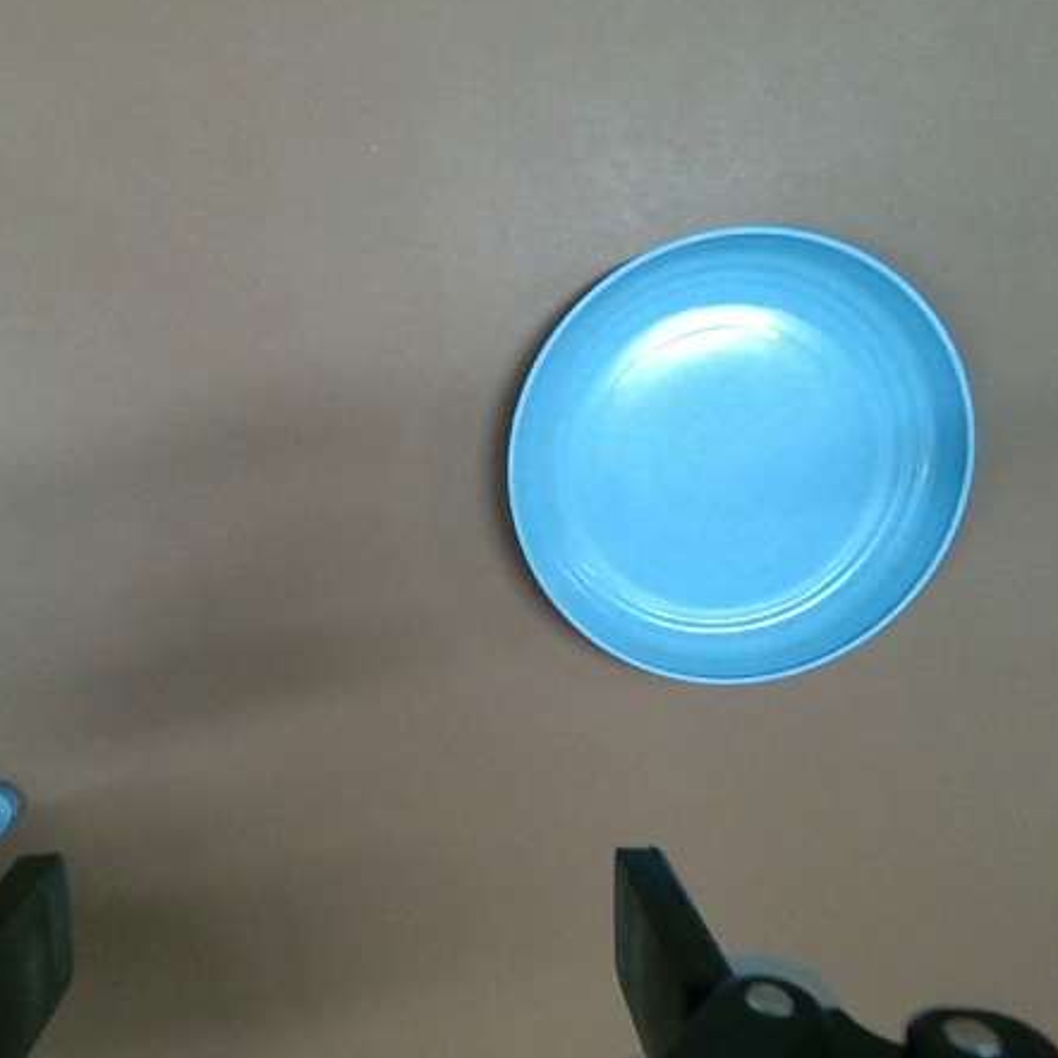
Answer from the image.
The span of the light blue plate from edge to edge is 19.7 cm.
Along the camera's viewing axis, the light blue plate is 41.4 cm out.
